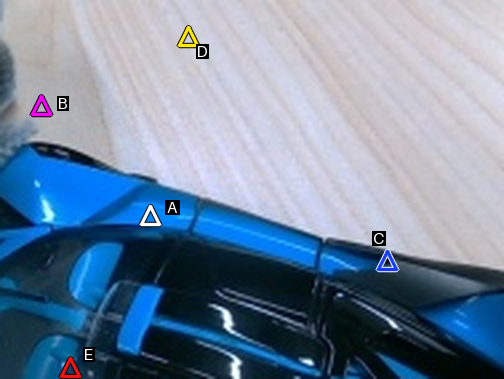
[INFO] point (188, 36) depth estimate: 17.2 cm.
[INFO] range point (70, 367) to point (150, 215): 3.3 cm.
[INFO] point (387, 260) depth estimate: 10.6 cm.
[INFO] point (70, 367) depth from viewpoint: 8.9 cm.
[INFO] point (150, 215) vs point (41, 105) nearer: Point (150, 215).
